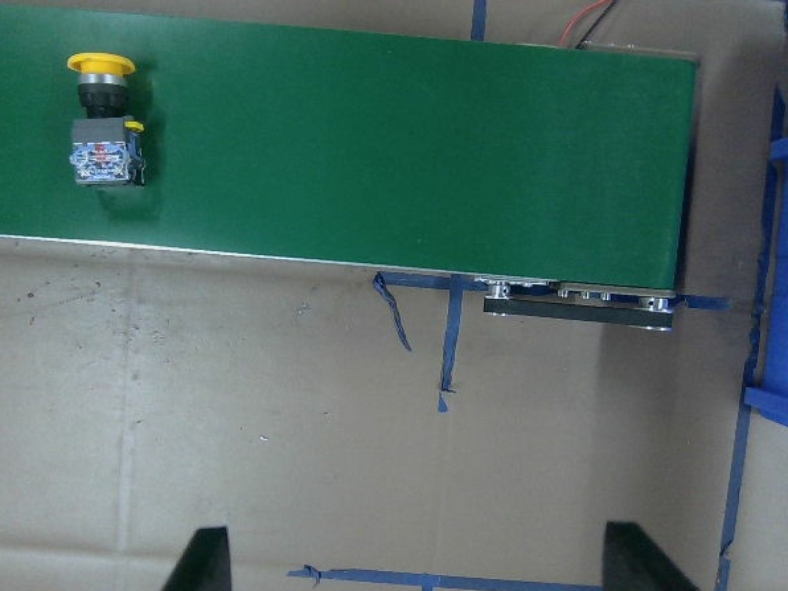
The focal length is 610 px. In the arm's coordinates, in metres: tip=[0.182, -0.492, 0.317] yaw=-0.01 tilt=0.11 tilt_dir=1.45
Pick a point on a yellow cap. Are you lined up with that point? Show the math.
Yellow cap: at (83, 62)
Going straight down, the gripper lands at: (380, 389)
Gap right in the image: about -0.183 m
Gap up in the image: about 0.221 m
Image right, in the arm's axes = (cos(yaw), sin(yaw)) = (cos(-0.01), sin(-0.01)) = (1.000, -0.010)
Image up, in the arm's axes = (-sin(yaw), cos(yaw)) = (0.010, 1.000)
Move = gap right * image right + gap up * image up = -0.183 * (1.000, -0.010) + 0.221 * (0.010, 1.000) = (-0.181, 0.223) m
Goal = tip + move = (0.182, -0.492) + (-0.181, 0.223) = (0.001, -0.269) m
Distance to move = sqrt((-0.181)^2 + 0.223^2) = 0.287 m
Lined up (within 0.02 m)? 0.287 >= 0.02, so no
